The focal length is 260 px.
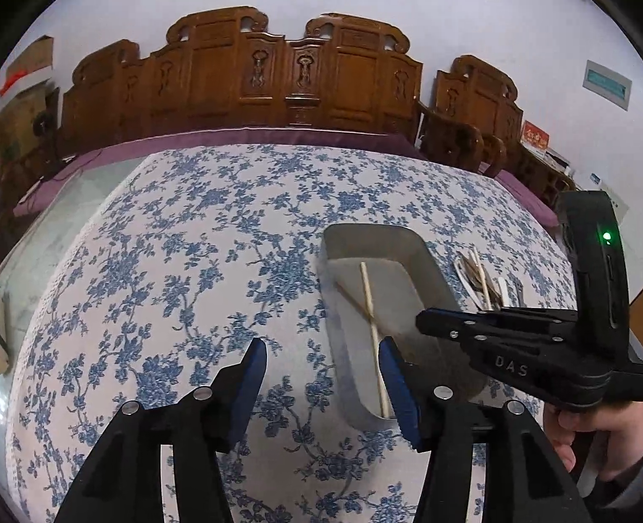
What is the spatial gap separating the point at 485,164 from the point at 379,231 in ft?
2.858

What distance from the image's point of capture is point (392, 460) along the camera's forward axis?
0.160 metres

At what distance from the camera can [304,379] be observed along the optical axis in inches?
8.27

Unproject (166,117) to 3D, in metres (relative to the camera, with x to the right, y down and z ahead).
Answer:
(-0.773, -0.736, 0.979)

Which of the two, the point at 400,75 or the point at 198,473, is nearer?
the point at 198,473

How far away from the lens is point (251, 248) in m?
0.317

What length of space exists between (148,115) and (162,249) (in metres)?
1.194

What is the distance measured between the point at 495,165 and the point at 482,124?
0.686 m

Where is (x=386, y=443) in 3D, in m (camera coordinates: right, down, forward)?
(0.055, 0.151, 0.173)

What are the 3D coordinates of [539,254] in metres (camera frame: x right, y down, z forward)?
(0.490, -0.026, 0.428)

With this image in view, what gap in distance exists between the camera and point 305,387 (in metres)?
0.205

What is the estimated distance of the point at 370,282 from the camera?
11.75 inches

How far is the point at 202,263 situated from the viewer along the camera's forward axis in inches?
11.51

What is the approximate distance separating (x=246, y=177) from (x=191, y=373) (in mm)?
371

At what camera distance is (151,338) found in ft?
0.698

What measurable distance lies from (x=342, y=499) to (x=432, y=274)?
0.789 feet

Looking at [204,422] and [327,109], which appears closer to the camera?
[204,422]

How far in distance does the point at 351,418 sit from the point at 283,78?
51.44 inches

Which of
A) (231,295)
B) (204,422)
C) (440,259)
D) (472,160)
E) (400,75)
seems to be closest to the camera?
(204,422)

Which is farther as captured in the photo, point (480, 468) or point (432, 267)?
point (432, 267)

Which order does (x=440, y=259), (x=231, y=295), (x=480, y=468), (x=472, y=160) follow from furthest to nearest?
(x=472, y=160)
(x=440, y=259)
(x=231, y=295)
(x=480, y=468)

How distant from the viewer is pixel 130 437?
0.047m

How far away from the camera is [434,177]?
0.591 metres
